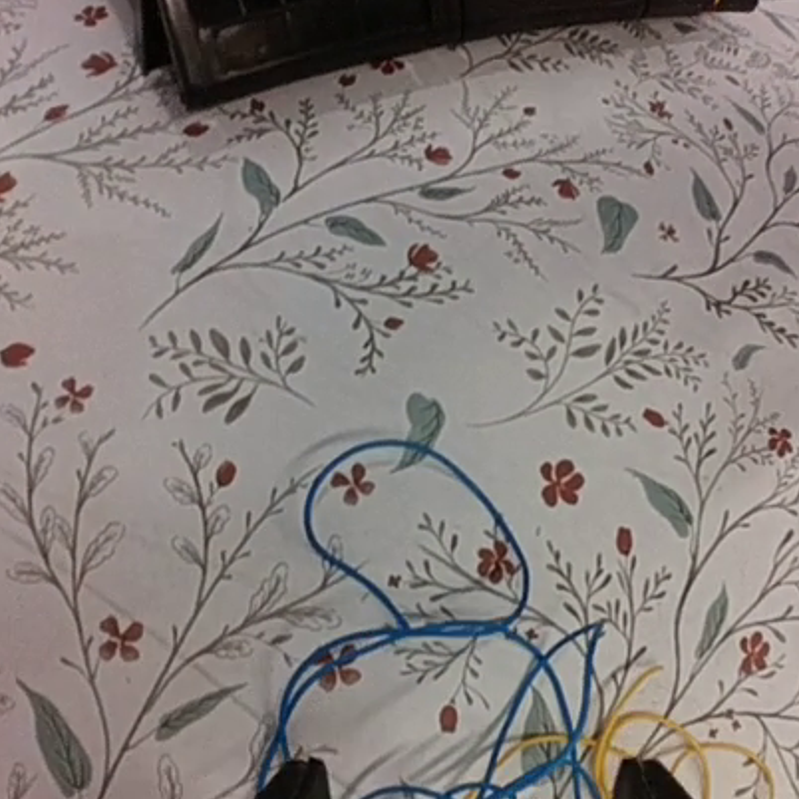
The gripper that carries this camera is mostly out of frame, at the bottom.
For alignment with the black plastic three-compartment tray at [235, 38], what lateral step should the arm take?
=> Left: 84 millimeters.
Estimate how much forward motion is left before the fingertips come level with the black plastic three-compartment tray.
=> 180 millimeters.
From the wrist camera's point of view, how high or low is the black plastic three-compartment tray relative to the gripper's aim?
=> Up: 132 millimeters.
